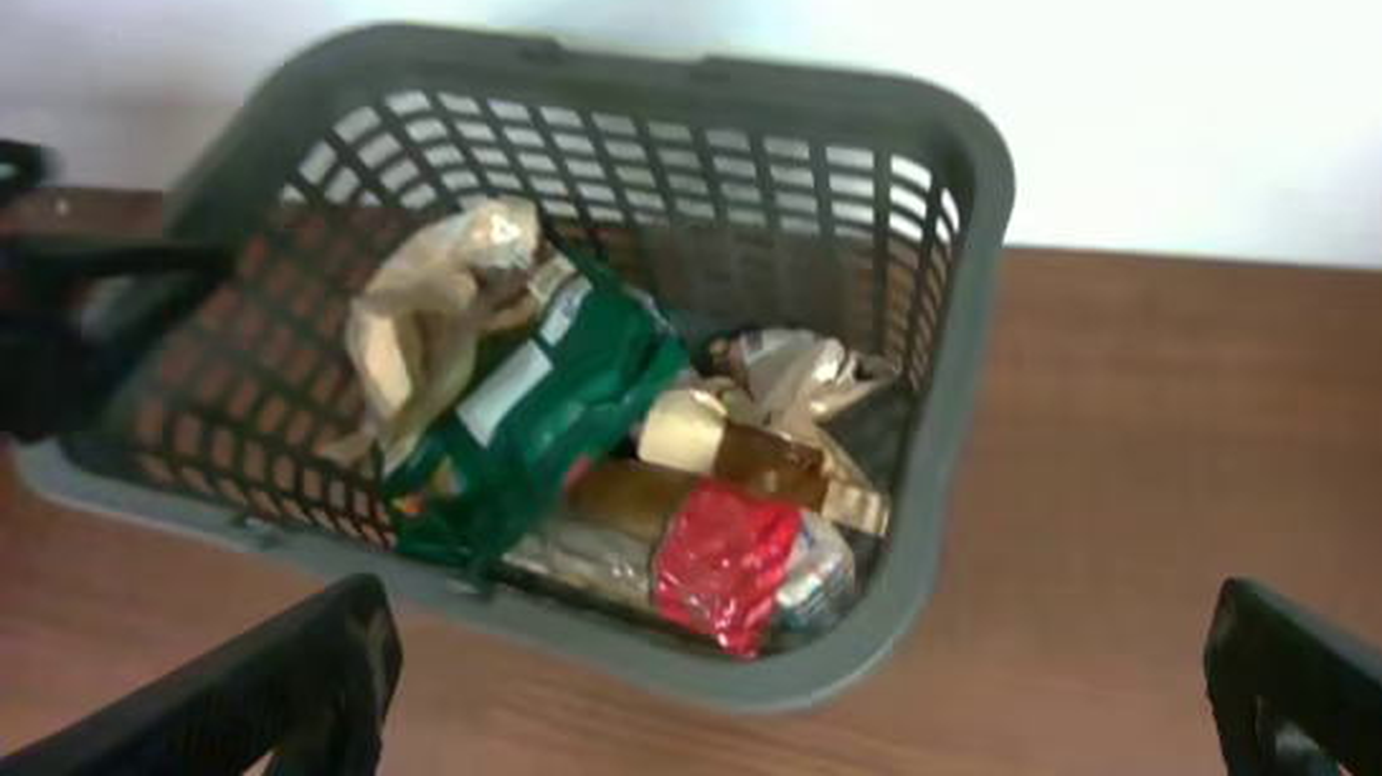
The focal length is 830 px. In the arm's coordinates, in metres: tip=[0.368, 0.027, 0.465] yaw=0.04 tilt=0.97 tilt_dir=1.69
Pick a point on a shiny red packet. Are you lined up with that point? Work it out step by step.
Shiny red packet: at (736, 531)
Going straight down, the gripper lands at: (890, 767)
Error right in the image ≈ -0.080 m
Error up in the image ≈ 0.116 m
Image right, in the arm's axes = (cos(yaw), sin(yaw)) = (cos(0.04), sin(0.04)) = (0.999, 0.040)
Image up, in the arm's axes = (-sin(yaw), cos(yaw)) = (-0.040, 0.999)
Move = error right · image right + error up · image up = -0.080 · (0.999, 0.040) + 0.116 · (-0.040, 0.999) = (-0.085, 0.113) m
New position = tip + move = (0.368, 0.027) + (-0.085, 0.113) = (0.283, 0.140) m
Length of the move = √((-0.085)² + 0.113²) = 0.141 m
Lined up (within 0.02 m)? 0.141 ≥ 0.02, so no
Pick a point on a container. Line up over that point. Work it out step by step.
Container: at (787, 194)
Going straight down, the gripper lands at: (890, 767)
Error right in the image ≈ -0.045 m
Error up in the image ≈ 0.298 m
Image right, in the arm's axes = (cos(yaw), sin(yaw)) = (cos(0.04), sin(0.04)) = (0.999, 0.040)
Image up, in the arm's axes = (-sin(yaw), cos(yaw)) = (-0.040, 0.999)
Move = error right · image right + error up · image up = -0.045 · (0.999, 0.040) + 0.298 · (-0.040, 0.999) = (-0.057, 0.296) m
New position = tip + move = (0.368, 0.027) + (-0.057, 0.296) = (0.311, 0.323) m
Length of the move = √((-0.057)² + 0.296²) = 0.301 m
Lined up before moving (within 0.02 m)? 0.301 ≥ 0.02, so no
